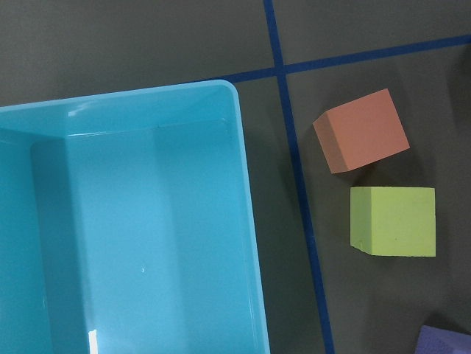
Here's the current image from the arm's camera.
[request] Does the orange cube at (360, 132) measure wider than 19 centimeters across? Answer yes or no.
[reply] no
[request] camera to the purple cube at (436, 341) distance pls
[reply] 34.4 centimeters
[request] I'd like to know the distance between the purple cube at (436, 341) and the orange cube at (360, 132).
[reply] 22.5 centimeters
